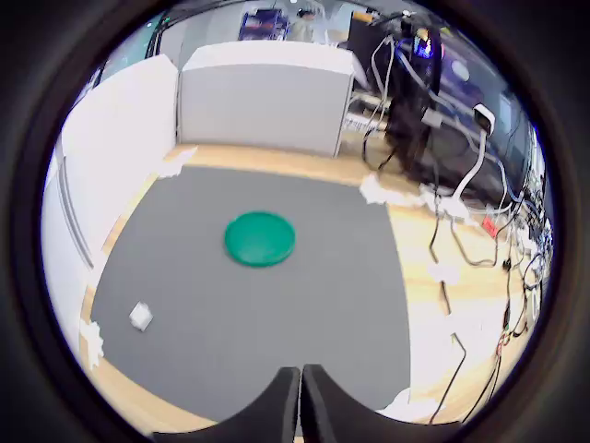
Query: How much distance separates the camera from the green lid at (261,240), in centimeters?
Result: 31.2 centimeters.
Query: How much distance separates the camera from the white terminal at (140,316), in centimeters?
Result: 19.7 centimeters.
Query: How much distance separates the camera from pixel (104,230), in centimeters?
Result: 27.0 centimeters.
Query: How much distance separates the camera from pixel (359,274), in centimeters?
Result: 29.5 centimeters.
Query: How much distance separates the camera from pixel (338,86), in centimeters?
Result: 38.6 centimeters.
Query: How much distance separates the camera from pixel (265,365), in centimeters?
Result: 20.6 centimeters.
